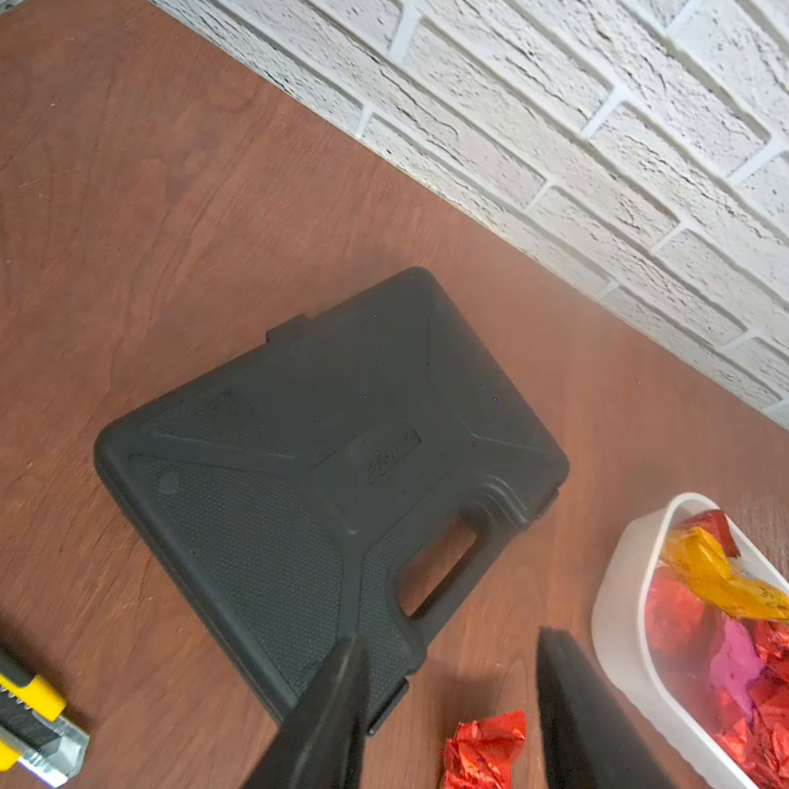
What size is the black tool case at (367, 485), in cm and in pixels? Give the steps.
Real size ≈ 22.4 cm
Endpoints: (197, 610), (509, 382)
Size in the image = sqrt((509 - 197)^2 + (610 - 382)^2) = 386 px
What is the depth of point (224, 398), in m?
0.247
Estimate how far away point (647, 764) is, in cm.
6.1
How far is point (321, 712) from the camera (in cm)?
7.1
